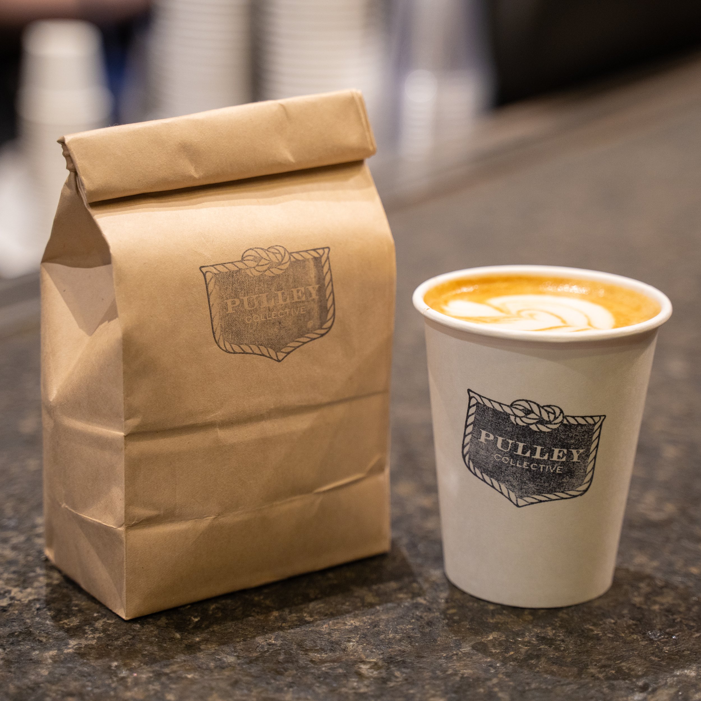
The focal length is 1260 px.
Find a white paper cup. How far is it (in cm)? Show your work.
Position in the image: (516, 479)
Opposite edges: (525, 605), (547, 265)
Size in pixels = √((547 − 525)² + (605 − 265)²) = 341 px
Actual size ≈ 10.6 cm
Depth = focal length × actual size ÷ size in pixels = 1260 × 10.6 ÷ 341 = 39.2 cm
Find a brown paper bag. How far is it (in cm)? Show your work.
Position in the image: (218, 352)
Opposite edges: (184, 600), (256, 104)
Size in pixels = √((256 − 184)² + (600 − 104)²) = 501 px
Actual size ≈ 15.8 cm
Depth = focal length × actual size ÷ size in pixels = 1260 × 15.8 ÷ 501 = 39.7 cm
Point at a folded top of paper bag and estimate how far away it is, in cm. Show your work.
Position in the image: (220, 146)
Opposite edges: (69, 169), (369, 124)
Size in pixels = √((369 − 69)² + (169 − 124)²) = 303 px
Actual size ≈ 9.3 cm
Depth = focal length × actual size ÷ size in pixels = 1260 × 9.3 ÷ 303 = 38.7 cm
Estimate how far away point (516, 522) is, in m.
0.398
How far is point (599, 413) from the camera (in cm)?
38.5
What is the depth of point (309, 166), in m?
0.405
